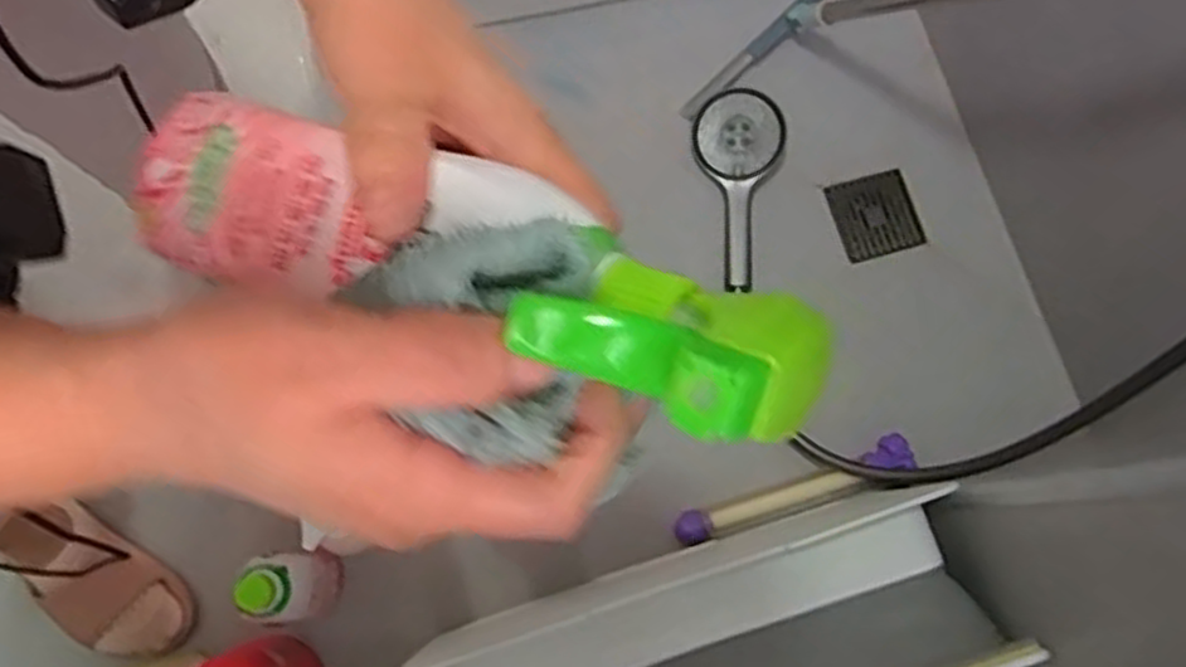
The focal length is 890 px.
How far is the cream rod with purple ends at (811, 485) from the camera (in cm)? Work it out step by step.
Edges: (676, 540), (912, 450)
Real size ≈ 27.1 cm
Apparent size = √((912 - 676)² + (540 - 450)²) = 253 px
Distance = focal length · real size / apparent size = 890 · 27.1 / 253 = 95.3 cm
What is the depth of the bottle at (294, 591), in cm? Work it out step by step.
Edges: (231, 595), (344, 577)
Real size ≈ 10.9 cm
Apparent size = √((344 - 231)² + (595 - 577)²) = 114 px
Distance = focal length · real size / apparent size = 890 · 10.9 / 114 = 85.1 cm
